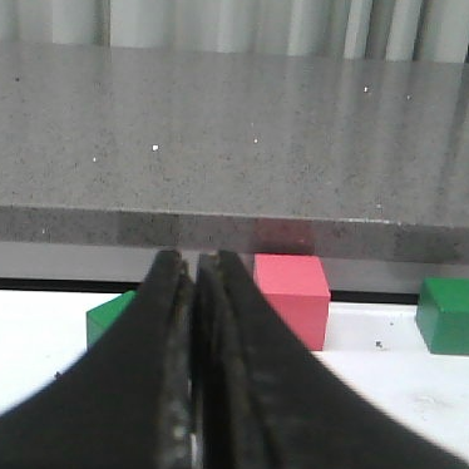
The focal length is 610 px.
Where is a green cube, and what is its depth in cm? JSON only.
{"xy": [455, 317], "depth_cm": 52.6}
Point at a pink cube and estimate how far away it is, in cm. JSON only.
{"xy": [294, 284], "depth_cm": 52.7}
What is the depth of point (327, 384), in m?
0.07
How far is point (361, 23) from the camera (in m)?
1.10
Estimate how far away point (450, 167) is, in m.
0.69
